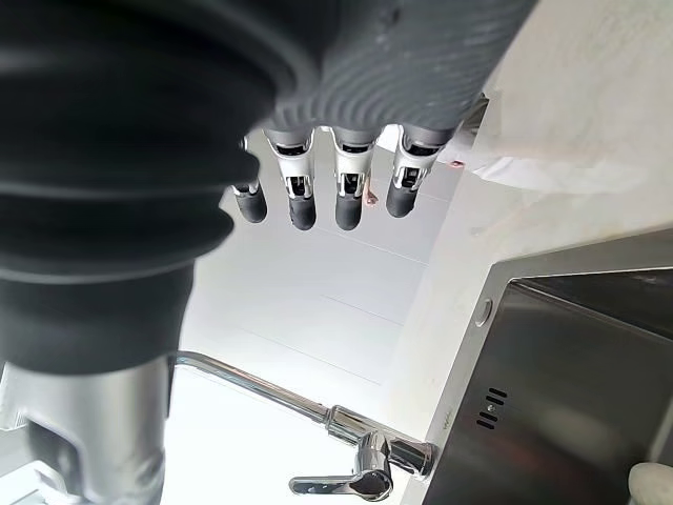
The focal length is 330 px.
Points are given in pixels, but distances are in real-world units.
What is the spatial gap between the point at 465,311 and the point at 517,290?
0.584 ft

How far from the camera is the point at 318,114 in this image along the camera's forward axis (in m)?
0.084

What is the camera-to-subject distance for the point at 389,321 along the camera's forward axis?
130.8 centimetres

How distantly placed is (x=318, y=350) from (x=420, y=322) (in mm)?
552

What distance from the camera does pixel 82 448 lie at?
0.063 m

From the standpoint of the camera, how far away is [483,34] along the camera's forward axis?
0.065 metres

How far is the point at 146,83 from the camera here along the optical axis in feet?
0.159

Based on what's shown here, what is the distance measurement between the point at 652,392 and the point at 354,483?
309 mm

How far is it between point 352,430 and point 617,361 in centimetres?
28.9

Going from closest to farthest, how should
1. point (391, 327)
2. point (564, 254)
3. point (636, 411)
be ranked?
1. point (564, 254)
2. point (636, 411)
3. point (391, 327)

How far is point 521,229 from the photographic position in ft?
1.315

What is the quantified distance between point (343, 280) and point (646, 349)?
3.442ft

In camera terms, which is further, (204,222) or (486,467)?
(486,467)

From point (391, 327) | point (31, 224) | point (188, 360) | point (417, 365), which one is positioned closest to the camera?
point (31, 224)

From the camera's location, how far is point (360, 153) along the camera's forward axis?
14.0 centimetres

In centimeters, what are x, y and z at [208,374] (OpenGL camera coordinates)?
(-14.4, -13.8, -44.5)

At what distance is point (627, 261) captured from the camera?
0.606 ft

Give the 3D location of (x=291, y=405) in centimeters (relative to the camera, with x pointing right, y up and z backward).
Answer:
(-3.2, -17.2, -42.5)

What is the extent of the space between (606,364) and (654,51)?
278 millimetres

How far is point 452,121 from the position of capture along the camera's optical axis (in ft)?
0.304

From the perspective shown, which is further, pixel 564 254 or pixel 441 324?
pixel 441 324

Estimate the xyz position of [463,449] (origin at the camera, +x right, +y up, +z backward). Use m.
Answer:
(0.160, -0.195, -0.362)

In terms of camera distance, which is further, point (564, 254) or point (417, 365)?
point (417, 365)
